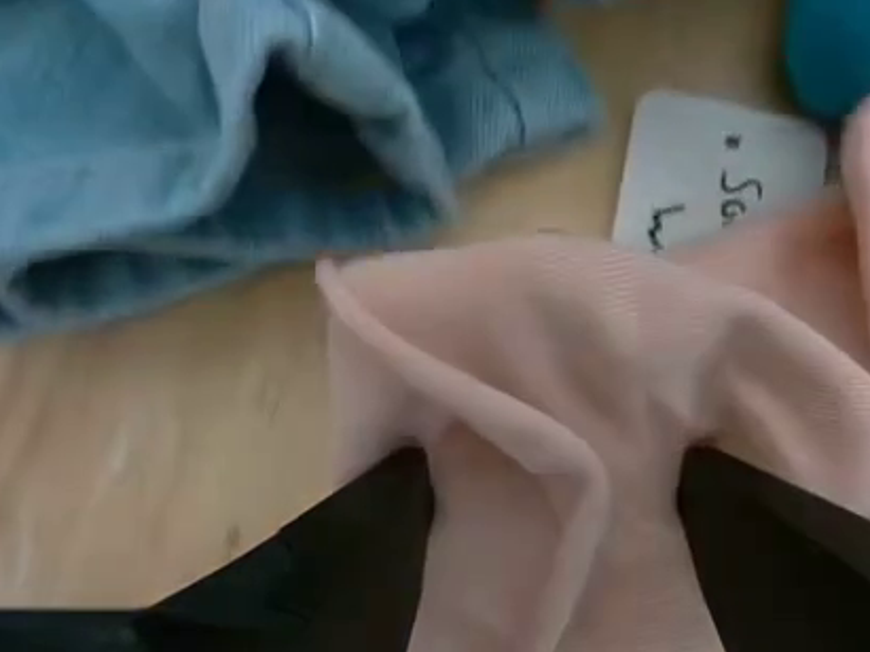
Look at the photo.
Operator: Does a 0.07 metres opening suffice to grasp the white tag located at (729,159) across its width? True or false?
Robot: True.
